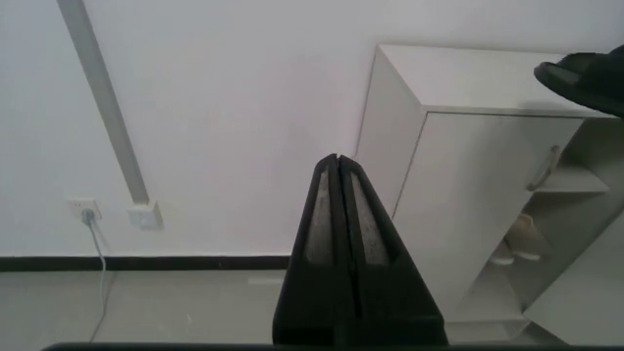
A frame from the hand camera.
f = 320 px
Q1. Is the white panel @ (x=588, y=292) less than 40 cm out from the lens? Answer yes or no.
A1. no

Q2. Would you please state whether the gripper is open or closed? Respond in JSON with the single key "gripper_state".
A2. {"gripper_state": "closed"}

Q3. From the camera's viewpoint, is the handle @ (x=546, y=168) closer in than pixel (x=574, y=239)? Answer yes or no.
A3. yes

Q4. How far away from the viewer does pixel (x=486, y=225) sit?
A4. 54.7 cm

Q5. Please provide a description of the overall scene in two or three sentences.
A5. The photo shows an indoor area with a plain white wall, a dark baseboard and a pale floor. A white cabinet stands on the right, with a black item resting on top and an open section revealing shelves and what appear to be shoes. A dark gripper extends into the view from the bottom, and a cable is plugged into a wall outlet on the left.

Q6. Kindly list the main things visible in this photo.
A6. Gripper, white cabinet, black item, shoes, wall outlet, cable, baseboard

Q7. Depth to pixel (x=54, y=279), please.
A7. 89.5 cm

